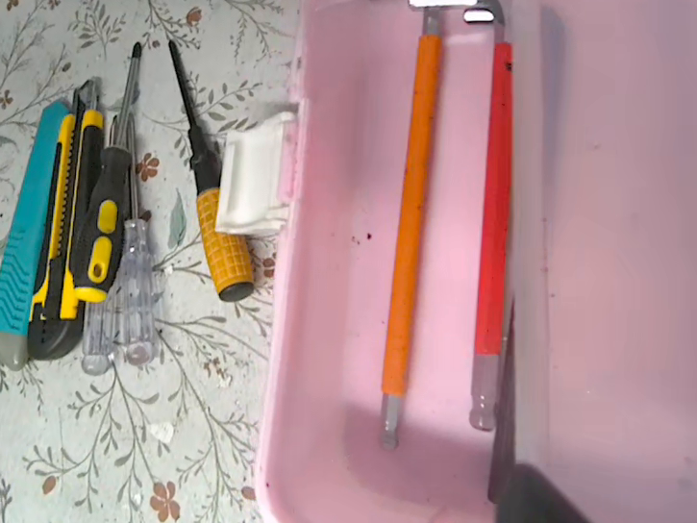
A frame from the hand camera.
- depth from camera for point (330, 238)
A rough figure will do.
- 31 centimeters
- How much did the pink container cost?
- The price of the pink container cannot be determined from the photo.
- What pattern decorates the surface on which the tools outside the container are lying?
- The surface has a floral pattern of leafy stems and small flowers on a pale background.
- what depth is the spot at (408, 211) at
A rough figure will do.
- 31 centimeters
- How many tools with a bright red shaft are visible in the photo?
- Only one.
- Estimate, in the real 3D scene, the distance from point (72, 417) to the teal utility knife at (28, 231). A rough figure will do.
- 11 centimeters
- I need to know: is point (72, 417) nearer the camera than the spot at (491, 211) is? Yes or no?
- no
